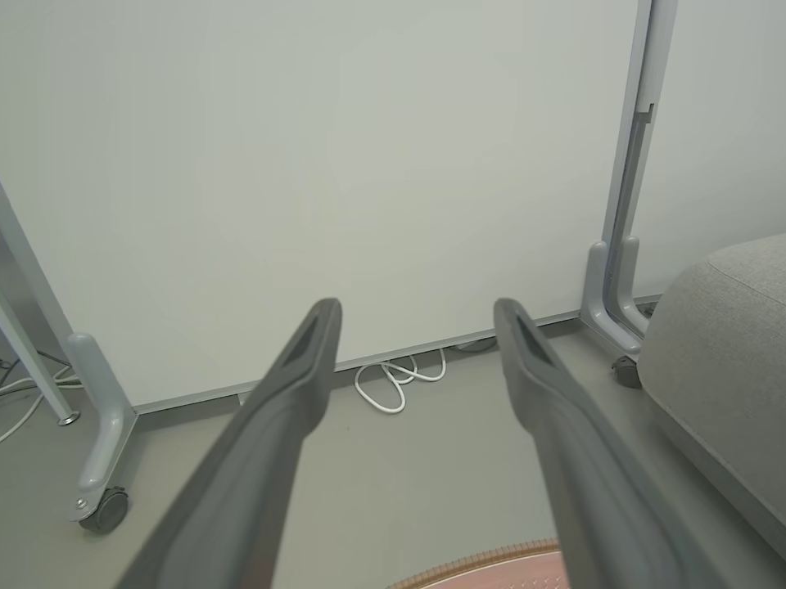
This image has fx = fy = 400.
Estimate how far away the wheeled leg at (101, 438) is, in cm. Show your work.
Physical size ≈ 27.6 cm
Endpoints: (101, 352), (102, 532)
Apparent size = √((102 - 101)² + (532 - 352)²) = 180 px
Distance = focal length × physical size / apparent size = 400 × 27.6 / 180 = 61.3 cm
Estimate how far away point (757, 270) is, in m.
0.49
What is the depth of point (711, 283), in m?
0.52
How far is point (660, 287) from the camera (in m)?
0.95
